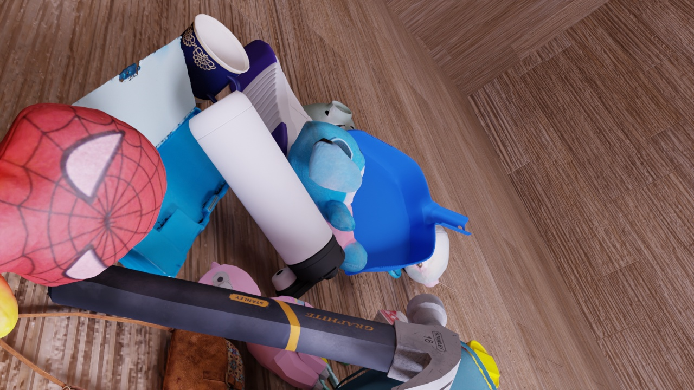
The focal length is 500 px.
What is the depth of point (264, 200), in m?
0.511
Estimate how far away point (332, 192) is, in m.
0.607
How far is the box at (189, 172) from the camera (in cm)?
50.6
